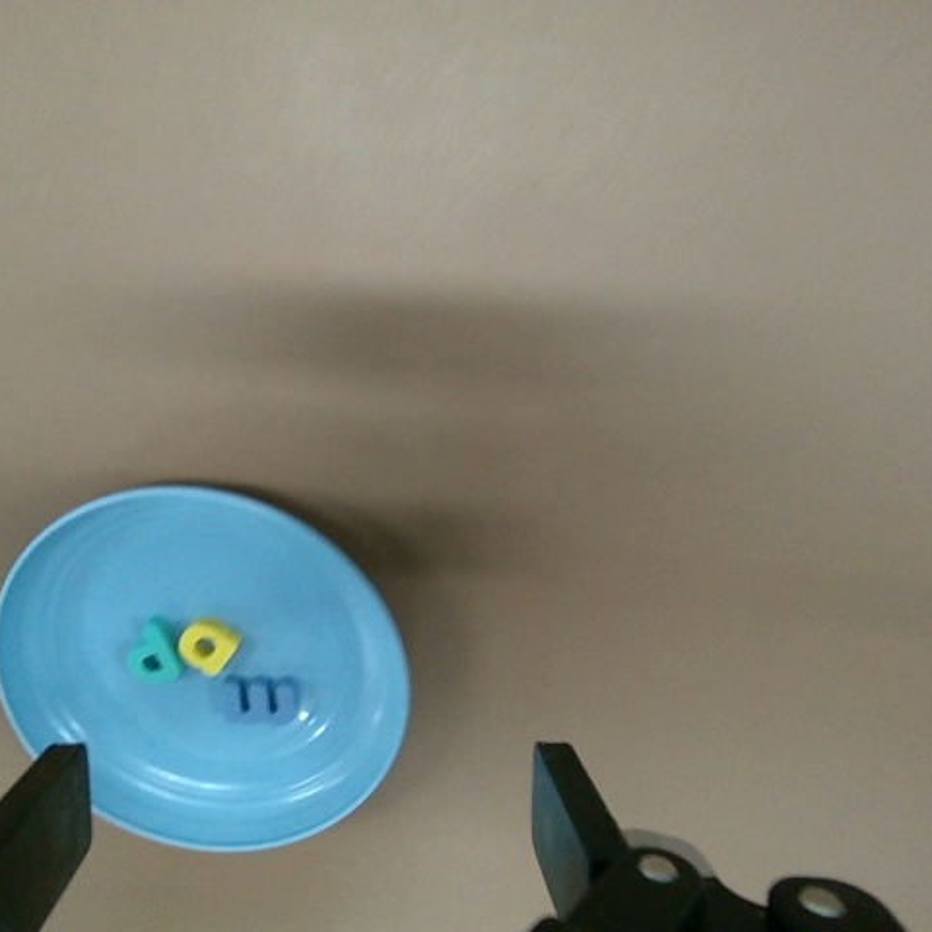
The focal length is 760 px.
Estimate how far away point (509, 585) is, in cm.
34.5
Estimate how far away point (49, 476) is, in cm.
34.8
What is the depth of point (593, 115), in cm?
27.6
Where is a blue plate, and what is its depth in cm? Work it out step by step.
Position in the image: (189, 775)
Opposite edges: (49, 527), (356, 807)
Size in the image = sqrt((356 - 49)^2 + (807 - 527)^2) = 416 px
Physical size: about 19.7 cm
Distance from the camera = focal length * physical size / size in the image = 760 * 19.7 / 416 = 36.0 cm
